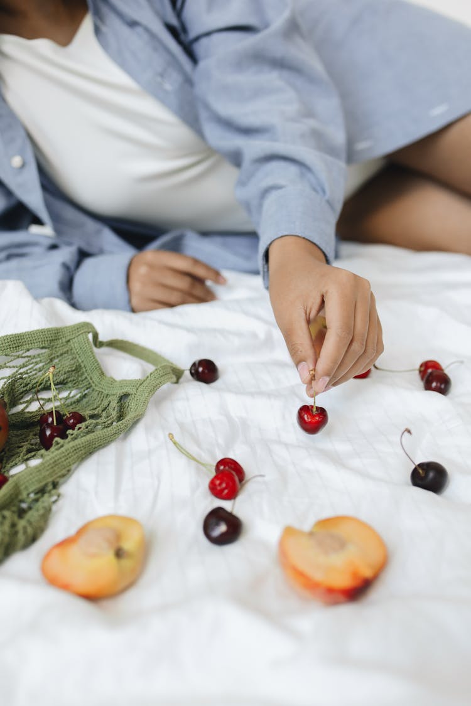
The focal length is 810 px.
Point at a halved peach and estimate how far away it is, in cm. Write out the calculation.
Pixel: (333, 558)
Opposite edges: (280, 561), (386, 554)
Apparent span = sqrt((386 - 280)^2 + (561 - 554)^2) = 106 px
Physical span ≈ 6.7 cm
Distance = focal length * physical span / apparent span = 810 * 6.7 / 106 = 51.2 cm
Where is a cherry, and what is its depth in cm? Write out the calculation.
Pixel: (221, 473)
Opposite edges: (169, 436), (239, 489)
Apparent span = sqrt((239 - 169)^2 + (489 - 436)^2) = 88 px
Physical span ≈ 6.2 cm
Distance = focal length * physical span / apparent span = 810 * 6.2 / 88 = 57.1 cm
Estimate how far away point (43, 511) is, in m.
0.548
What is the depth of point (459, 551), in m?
0.531
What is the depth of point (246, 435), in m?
0.643
